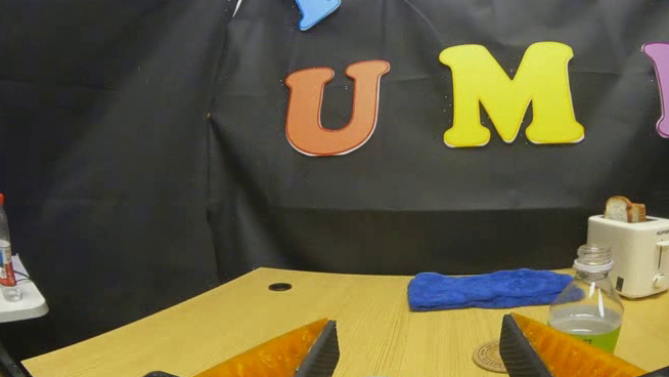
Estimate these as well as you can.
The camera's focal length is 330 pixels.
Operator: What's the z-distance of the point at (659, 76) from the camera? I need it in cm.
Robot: 45.5cm.
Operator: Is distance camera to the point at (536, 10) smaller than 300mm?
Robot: No.
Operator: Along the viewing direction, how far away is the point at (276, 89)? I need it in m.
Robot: 0.970m.
